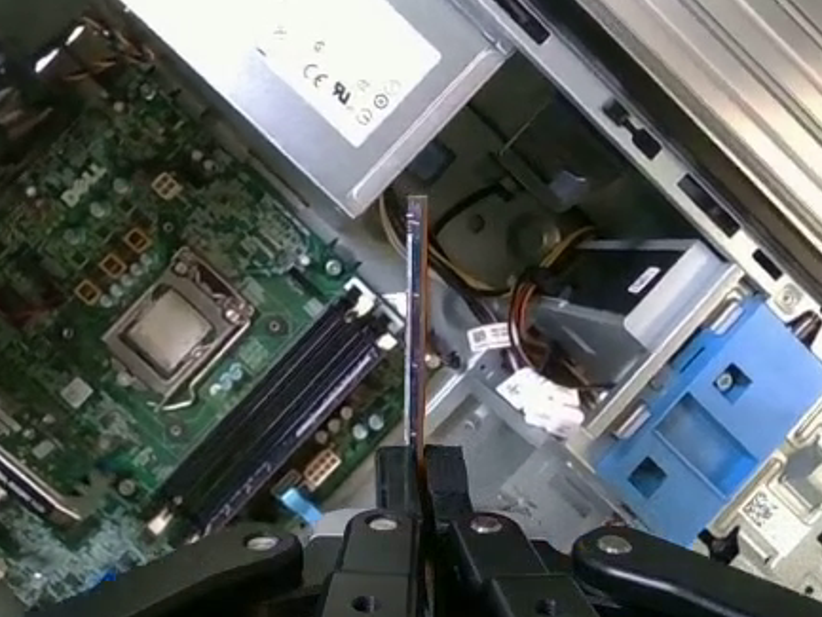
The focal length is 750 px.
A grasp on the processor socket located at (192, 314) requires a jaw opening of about 0.067 m.
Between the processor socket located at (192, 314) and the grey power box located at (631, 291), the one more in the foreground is the grey power box.
